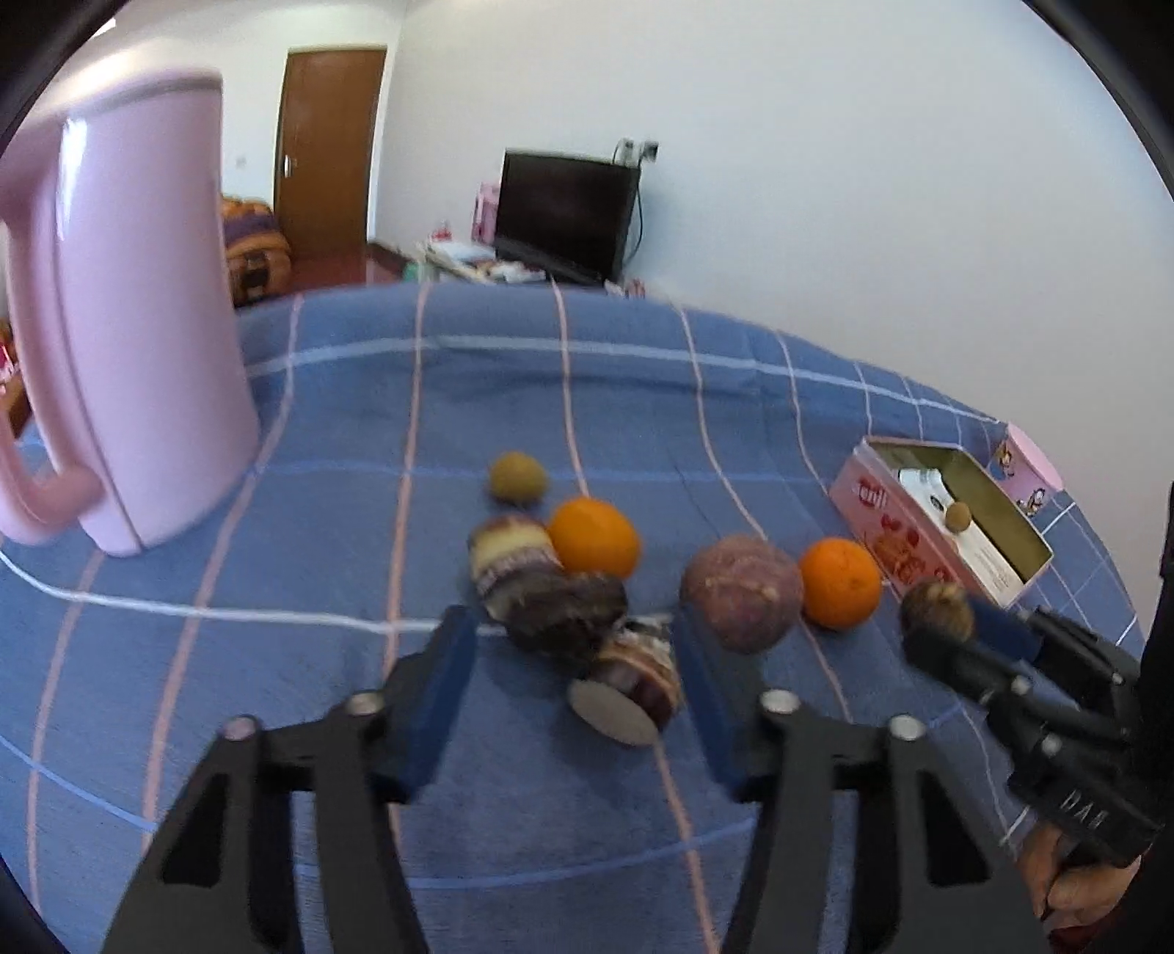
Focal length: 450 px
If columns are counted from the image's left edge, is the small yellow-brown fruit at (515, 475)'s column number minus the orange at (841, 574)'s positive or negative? negative
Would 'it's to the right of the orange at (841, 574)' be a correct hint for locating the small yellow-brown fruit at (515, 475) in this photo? no
